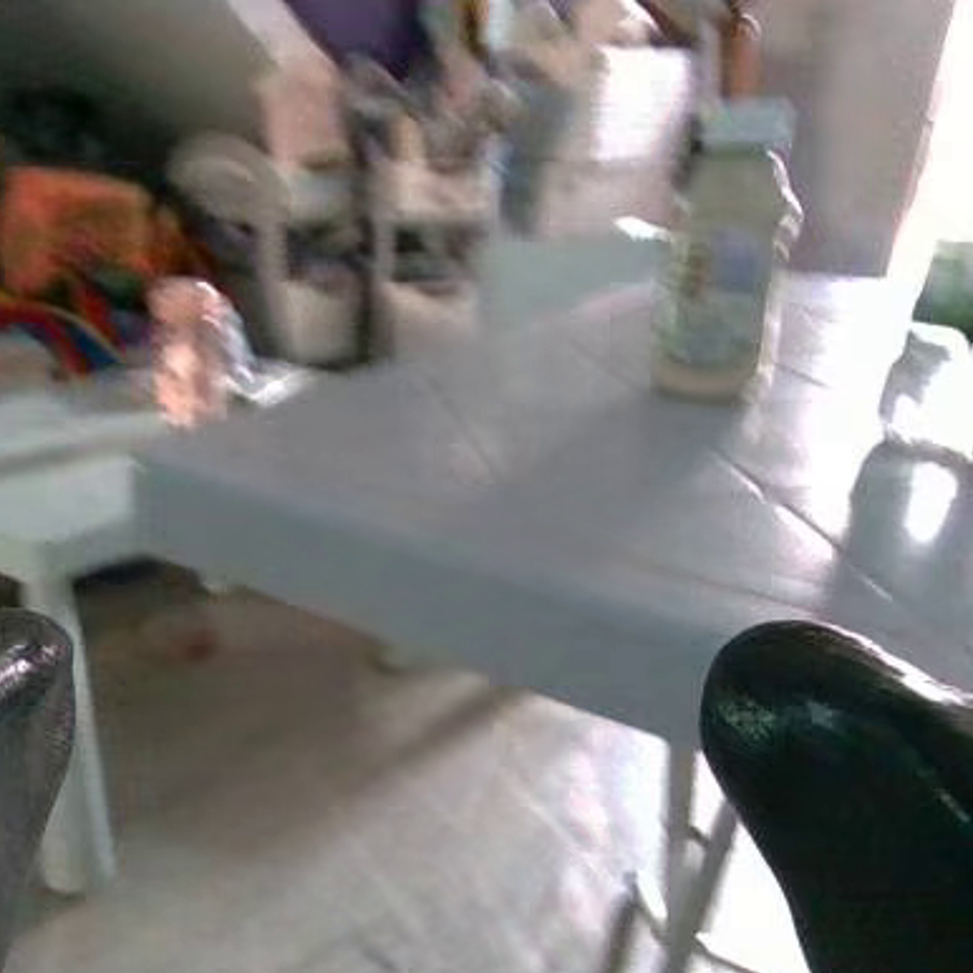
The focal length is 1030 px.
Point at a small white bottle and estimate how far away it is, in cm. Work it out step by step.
Position in the image: (739, 220)
Endpoints: (704, 396), (761, 99)
Span in the image = √((761 − 704)² + (396 − 99)²) = 302 px
Real span ≈ 13.6 cm
Distance = focal length × real span / span in the image = 1030 × 13.6 / 302 = 46.4 cm
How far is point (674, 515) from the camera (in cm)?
38.3
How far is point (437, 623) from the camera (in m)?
0.34
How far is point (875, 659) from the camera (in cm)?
8.7
